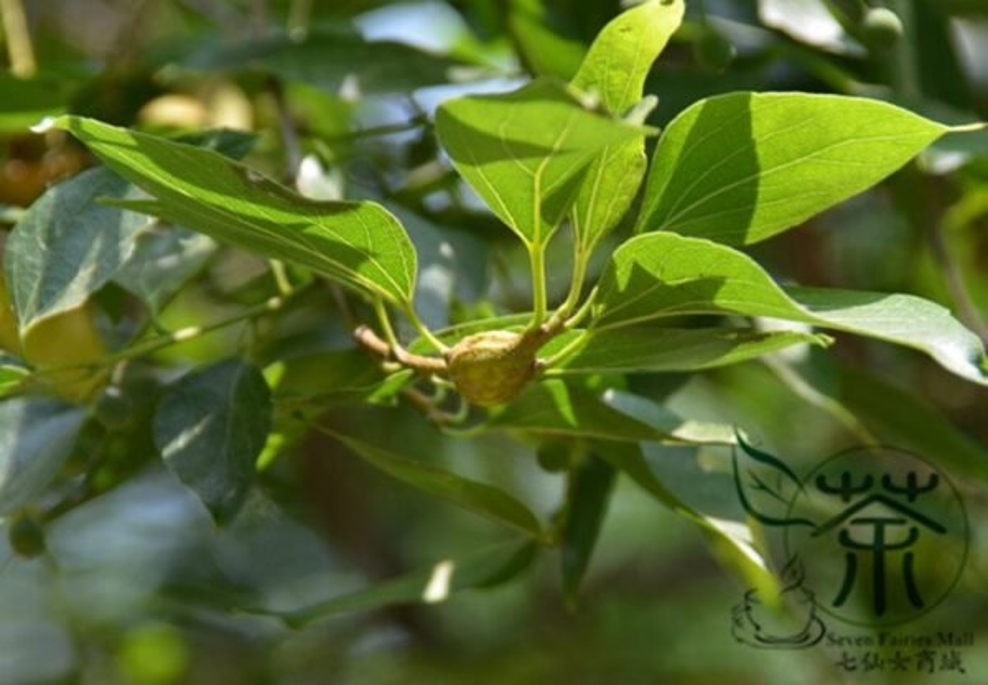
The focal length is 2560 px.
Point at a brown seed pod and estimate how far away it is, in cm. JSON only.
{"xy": [493, 366], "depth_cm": 53.5}
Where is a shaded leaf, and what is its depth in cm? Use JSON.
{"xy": [257, 209], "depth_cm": 52.8}
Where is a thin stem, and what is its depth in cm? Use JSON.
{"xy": [575, 280], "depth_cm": 52.1}
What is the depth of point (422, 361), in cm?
55.8
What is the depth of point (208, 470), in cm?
58.0
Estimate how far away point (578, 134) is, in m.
0.47
